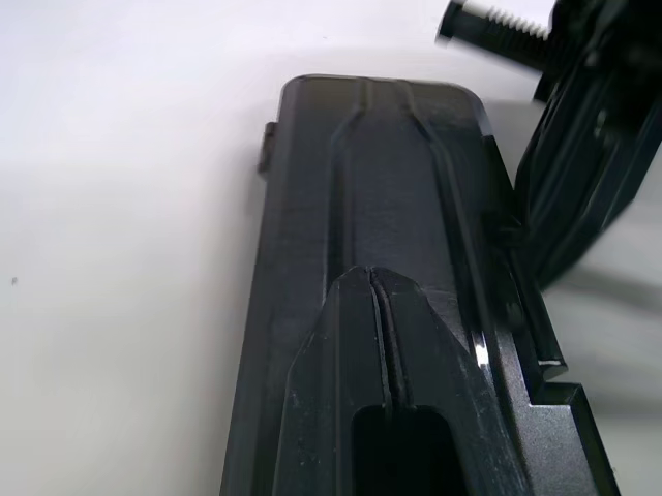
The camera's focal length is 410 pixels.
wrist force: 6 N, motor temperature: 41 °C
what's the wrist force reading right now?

6 N

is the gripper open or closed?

it looks closed, with just a thin seam between the two black halves at the tip.

What is the depth value of the spot at 316,335?

Around 7.1 centimetres

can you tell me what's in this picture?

a long black plastic object with raised ridges lies on a plain white surface, with black gripper parts reaching in from the bottom and a dark mechanical part with a screw or spring at the upper right.

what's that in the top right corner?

a black mechanical part with a threaded or spring-like piece

Depth check: is the spot at 460,283 in front of the spot at 390,165 from the camera's point of view?

Yes

Depth estimate for the point near 363,187, please.

Around 11.8 centimetres

Depth estimate for the spot at 601,80, please.

Around 10.7 centimetres

